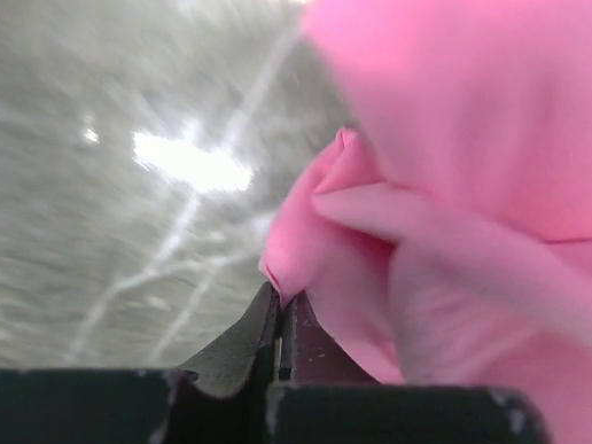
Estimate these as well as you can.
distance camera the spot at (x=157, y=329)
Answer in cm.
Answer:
18.7 centimetres
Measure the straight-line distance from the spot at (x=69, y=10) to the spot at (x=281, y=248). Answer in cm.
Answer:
10.2 centimetres
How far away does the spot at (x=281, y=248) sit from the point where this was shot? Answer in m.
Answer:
0.162 metres
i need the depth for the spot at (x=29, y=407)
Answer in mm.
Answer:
32 millimetres
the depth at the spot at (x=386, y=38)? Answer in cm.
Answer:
14.2 centimetres
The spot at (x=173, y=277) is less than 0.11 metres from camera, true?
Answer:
no
